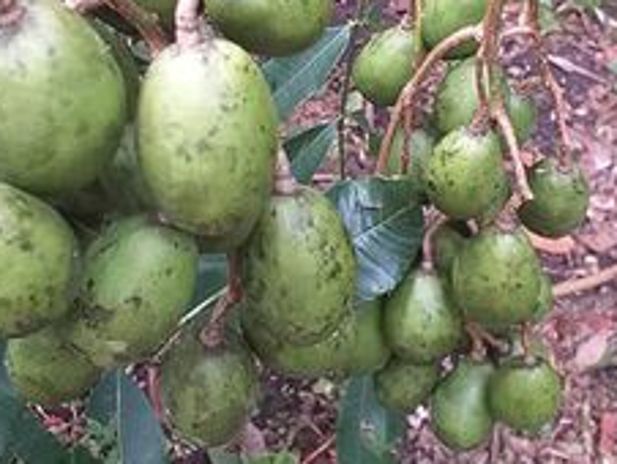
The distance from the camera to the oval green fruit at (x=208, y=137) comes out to 0.67 meters.
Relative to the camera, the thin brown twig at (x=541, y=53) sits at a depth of 0.89 meters.
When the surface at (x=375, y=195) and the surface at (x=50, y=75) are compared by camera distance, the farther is the surface at (x=375, y=195).
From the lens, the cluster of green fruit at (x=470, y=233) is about 0.95 meters away.
